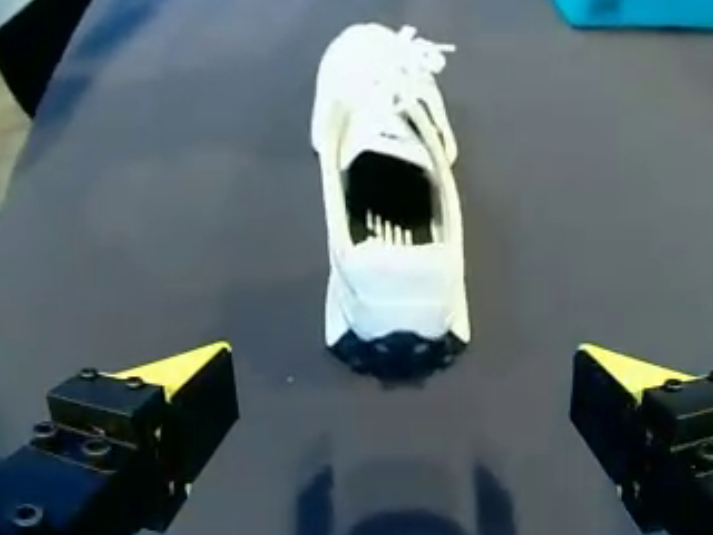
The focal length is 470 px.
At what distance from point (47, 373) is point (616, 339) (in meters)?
0.427

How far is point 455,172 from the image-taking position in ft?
1.198

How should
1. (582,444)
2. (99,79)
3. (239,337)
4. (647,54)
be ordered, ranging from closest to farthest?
(582,444), (239,337), (647,54), (99,79)

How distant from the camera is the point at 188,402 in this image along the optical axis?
99 mm

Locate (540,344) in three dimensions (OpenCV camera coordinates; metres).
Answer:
(0.122, 0.055, 0.298)

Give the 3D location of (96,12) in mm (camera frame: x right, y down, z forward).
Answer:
(-395, -348, 539)

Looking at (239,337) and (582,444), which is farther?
(239,337)

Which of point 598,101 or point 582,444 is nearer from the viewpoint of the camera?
point 582,444

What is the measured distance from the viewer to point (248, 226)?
1.174 feet

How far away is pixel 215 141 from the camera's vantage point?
0.400m

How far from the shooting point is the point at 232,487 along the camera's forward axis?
0.899 feet

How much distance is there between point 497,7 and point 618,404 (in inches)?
20.22

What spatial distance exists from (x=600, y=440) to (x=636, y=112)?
408 mm

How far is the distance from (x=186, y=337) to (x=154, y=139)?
0.203 meters

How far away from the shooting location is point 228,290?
0.335 meters

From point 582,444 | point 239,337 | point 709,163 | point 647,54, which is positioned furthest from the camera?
point 647,54

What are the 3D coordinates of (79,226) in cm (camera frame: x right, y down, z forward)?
(-25.1, -2.6, 37.1)

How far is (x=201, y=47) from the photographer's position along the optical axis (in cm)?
46.5

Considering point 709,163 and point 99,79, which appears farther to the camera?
point 99,79

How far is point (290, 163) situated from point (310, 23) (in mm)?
202

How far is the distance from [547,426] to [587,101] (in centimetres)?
30.2

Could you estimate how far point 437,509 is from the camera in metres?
0.260

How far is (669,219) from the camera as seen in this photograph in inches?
12.85
